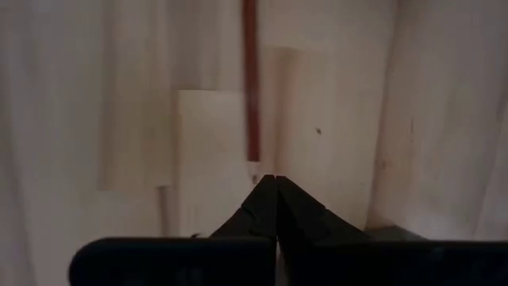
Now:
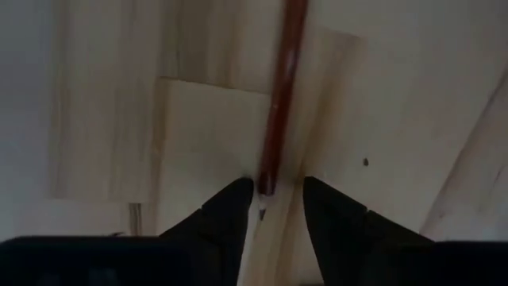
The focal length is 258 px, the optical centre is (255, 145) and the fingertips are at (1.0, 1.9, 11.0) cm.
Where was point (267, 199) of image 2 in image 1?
[257, 166]
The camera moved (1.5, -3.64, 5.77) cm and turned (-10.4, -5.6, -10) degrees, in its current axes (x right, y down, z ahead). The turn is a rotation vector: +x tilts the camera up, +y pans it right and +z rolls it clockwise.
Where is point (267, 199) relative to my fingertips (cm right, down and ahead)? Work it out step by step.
Same point in image 1: (257, 166)
Lens distortion: small
Without the rotation = (257, 166) rotated by (10.4, 5.6, 10) degrees = (283, 121)
Disparity in y = 121 - 199 = -78 px
Pixels from centre = 121 - 145 = -24 px
Depth = (focal length * move down - pixels from centre * move ahead) / disparity = (258 * (-3.64) - (-24) * 5.77) / (-78) = (-939.12 - (-138.48)) / (-78) = -800.64 / (-78) = 10.3 cm
Right of the camera = (x - centre x) * depth / focal length = (267 - 255) * 10.3 / 258 = 0.5 cm
Down from the camera = (y - centre y) * depth / focal length = (199 - 145) * 10.3 / 258 = 2.2 cm
Offset = (right, down, depth) - fingertips = (0.5, 2.2, 10.3) - (1.0, 1.9, 11.0) = (-0.5, 0.3, -0.7) cm
Is that point where the fingertips would close? yes
